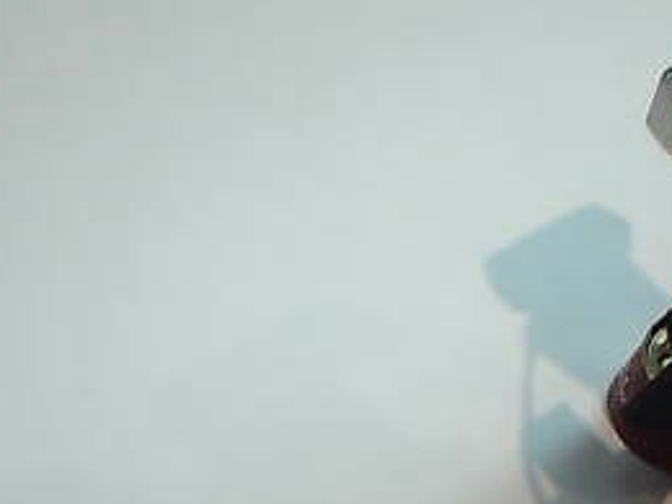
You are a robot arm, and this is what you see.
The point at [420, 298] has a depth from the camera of forty-eight centimetres.
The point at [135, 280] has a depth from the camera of forty-five centimetres.
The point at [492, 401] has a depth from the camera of forty-six centimetres.
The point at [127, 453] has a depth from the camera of forty-one centimetres.
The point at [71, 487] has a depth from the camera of thirty-nine centimetres.
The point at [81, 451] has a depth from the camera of forty centimetres.
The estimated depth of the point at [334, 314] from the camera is forty-six centimetres.
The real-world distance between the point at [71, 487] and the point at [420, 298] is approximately sixteen centimetres.
